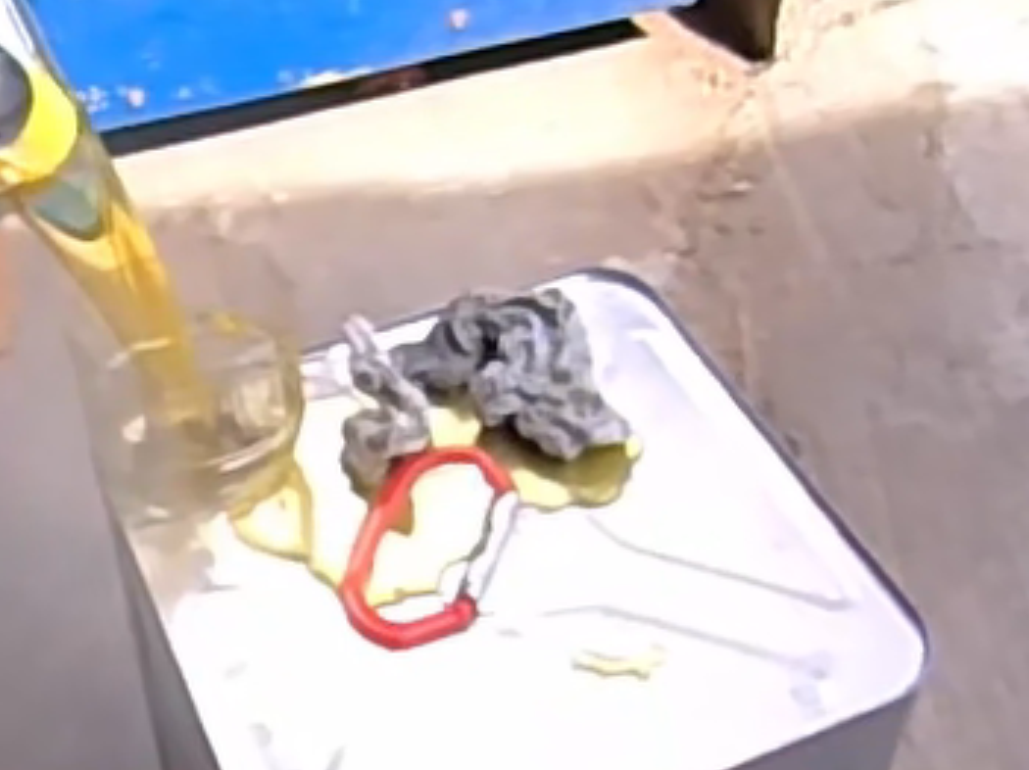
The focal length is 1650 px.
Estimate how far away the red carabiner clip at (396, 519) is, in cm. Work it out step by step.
Edge pixels: (458, 445), (391, 653)
Real span ≈ 7.5 cm
Span in the image = √((458 - 391)² + (653 - 445)²) = 219 px
Depth = focal length × real span / span in the image = 1650 × 7.5 / 219 = 56.5 cm
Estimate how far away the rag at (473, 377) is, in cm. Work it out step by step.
Edge pixels: (339, 454), (631, 434)
Real span ≈ 10.8 cm
Span in the image = √((631 - 339)² + (454 - 434)²) = 293 px
Depth = focal length × real span / span in the image = 1650 × 10.8 / 293 = 60.8 cm
